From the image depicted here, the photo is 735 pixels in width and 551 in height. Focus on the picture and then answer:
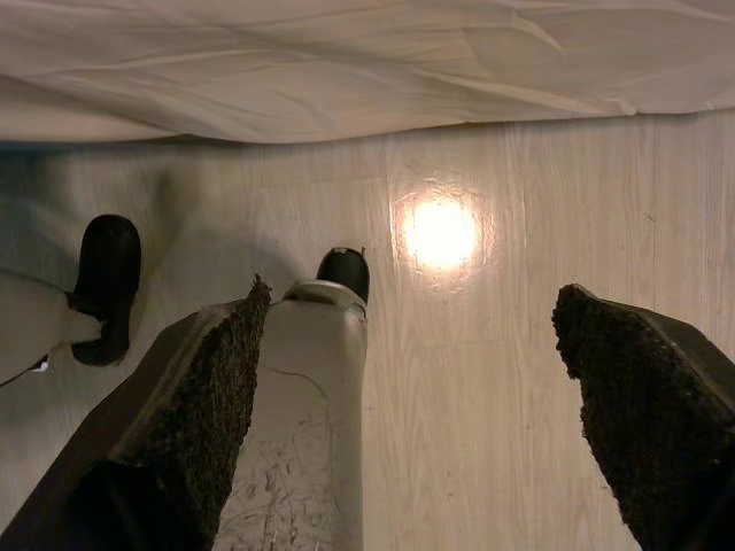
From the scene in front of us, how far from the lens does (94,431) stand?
6.4 cm

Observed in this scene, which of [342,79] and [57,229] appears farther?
[57,229]

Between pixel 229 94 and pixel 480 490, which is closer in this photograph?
pixel 229 94

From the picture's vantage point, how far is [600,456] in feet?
0.294

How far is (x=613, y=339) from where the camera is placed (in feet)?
0.277

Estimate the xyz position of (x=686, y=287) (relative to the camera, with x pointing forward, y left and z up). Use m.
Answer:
(0.675, -0.472, -0.024)

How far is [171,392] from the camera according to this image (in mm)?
66

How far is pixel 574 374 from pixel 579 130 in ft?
2.049

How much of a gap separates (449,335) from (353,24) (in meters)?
0.501

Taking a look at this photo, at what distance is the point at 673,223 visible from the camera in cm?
66.3

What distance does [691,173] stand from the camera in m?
0.653

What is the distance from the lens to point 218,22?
0.216m

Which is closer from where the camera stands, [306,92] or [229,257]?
[306,92]

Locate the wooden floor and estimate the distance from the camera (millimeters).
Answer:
(482, 380), 674 millimeters

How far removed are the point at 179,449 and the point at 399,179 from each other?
1.917 ft

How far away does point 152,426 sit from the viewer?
2.40 inches

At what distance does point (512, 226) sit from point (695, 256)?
28.2 cm

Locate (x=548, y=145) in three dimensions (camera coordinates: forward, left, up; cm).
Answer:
(63.1, -25.0, 17.4)
